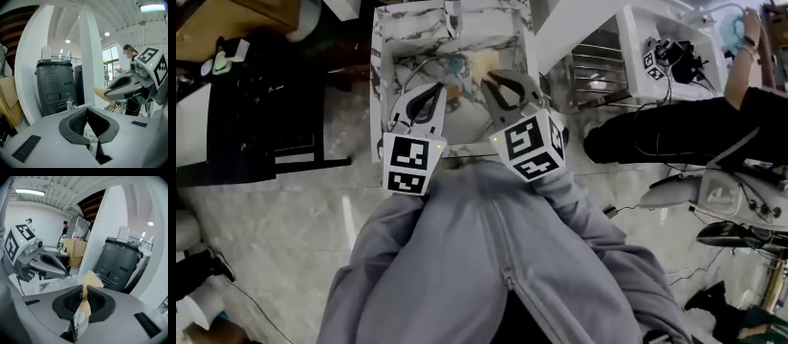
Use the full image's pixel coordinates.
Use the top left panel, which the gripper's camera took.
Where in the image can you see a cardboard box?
(2,95)

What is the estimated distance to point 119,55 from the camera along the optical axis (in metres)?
4.061

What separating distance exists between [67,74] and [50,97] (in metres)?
0.415

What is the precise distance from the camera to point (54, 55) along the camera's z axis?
14.999ft

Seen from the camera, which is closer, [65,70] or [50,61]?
[50,61]

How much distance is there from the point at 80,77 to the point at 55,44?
5.034 metres

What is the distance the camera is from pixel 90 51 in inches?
21.25

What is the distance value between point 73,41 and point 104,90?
19.427 ft

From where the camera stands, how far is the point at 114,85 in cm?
15.4

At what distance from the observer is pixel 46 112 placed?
1.901ft

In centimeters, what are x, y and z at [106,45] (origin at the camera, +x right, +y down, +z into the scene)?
(266.5, -459.4, 464.2)

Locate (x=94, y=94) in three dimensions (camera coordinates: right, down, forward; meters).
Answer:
(0.134, 0.135, 0.606)

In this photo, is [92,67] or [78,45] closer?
[92,67]

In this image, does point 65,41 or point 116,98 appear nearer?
point 116,98

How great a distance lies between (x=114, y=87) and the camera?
15.7 cm

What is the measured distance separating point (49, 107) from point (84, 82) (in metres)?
0.637

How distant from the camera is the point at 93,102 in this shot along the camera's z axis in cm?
62.6

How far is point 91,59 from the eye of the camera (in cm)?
55.2
